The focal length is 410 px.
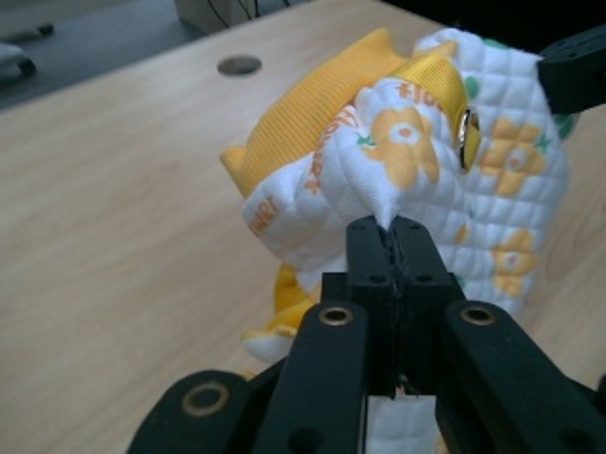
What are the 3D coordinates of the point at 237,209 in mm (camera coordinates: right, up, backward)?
(-49, 14, -320)

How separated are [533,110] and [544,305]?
0.491ft

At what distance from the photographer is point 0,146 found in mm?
390

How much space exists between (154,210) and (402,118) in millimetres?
254

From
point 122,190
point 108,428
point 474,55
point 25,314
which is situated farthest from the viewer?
point 122,190

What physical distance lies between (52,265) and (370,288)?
0.948 ft

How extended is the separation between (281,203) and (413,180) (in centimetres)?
4.1

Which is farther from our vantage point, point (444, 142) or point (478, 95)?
point (478, 95)

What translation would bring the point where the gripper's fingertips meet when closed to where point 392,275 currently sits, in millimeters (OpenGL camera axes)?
(-3, -2, 35)

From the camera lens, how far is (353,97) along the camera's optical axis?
133 millimetres

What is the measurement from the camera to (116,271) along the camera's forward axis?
11.41 inches

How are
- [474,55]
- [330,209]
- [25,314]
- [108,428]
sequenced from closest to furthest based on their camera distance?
[330,209] → [474,55] → [108,428] → [25,314]

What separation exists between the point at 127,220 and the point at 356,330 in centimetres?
29.2

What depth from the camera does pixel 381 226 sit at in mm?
98

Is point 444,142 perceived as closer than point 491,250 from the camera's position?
Yes

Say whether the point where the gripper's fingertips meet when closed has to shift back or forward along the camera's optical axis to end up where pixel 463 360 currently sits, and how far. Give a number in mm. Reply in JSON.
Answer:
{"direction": "back", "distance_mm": 52}

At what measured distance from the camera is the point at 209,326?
257 millimetres

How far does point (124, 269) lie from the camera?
29.0 cm

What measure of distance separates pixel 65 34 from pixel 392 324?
7.033 feet

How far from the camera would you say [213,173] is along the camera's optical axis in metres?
0.349

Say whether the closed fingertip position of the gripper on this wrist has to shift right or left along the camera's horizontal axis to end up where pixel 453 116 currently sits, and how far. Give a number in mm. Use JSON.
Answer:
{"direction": "right", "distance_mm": 33}

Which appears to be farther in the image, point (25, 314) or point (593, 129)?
point (593, 129)

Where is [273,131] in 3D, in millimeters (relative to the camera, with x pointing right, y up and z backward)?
(-10, 34, -147)

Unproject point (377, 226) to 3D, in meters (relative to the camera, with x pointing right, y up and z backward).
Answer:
(0.018, 0.000, -0.098)

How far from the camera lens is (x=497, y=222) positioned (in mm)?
163

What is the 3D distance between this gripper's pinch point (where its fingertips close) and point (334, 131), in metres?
0.038

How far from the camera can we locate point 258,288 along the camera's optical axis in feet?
0.893
